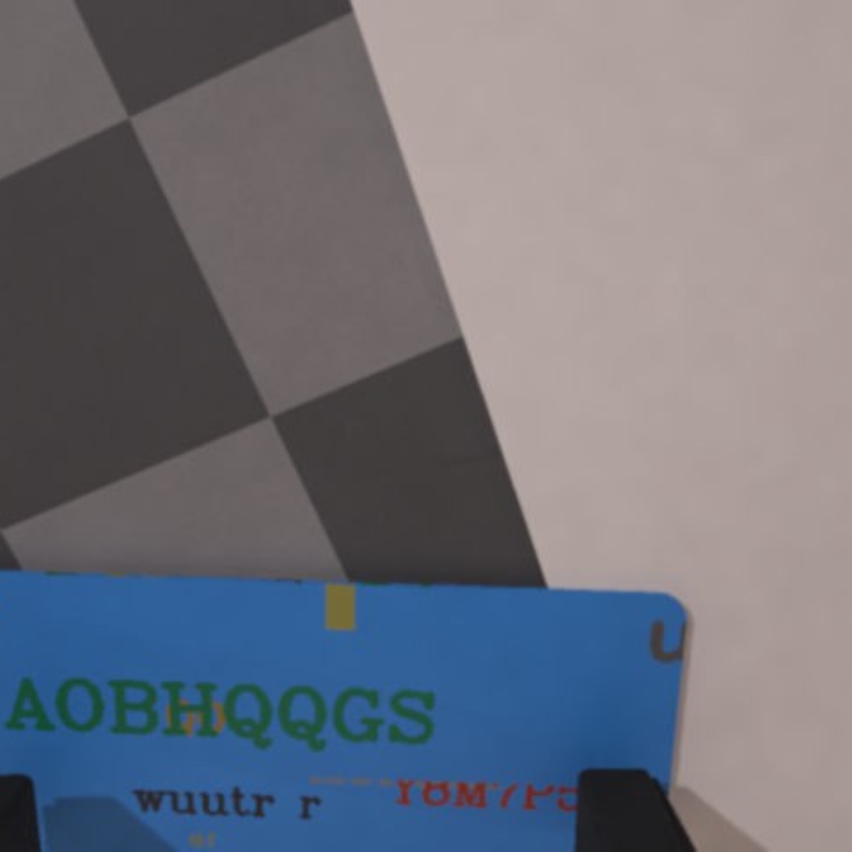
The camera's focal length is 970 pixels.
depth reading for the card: 11.4 centimetres
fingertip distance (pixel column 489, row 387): 5.4 centimetres
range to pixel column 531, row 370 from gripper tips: 5.7 centimetres
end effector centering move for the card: 0.1 centimetres to the left; 1.1 centimetres up
